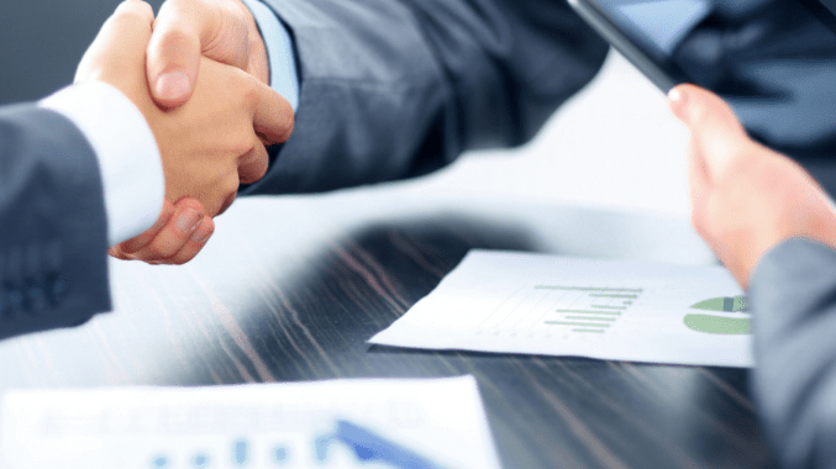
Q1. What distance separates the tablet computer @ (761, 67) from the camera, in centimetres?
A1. Close to 71.4 cm.

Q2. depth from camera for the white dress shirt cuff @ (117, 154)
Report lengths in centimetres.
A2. Roughly 68.6 cm.

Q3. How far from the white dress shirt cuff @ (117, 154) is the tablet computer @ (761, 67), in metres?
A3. They're about 0.314 m apart.

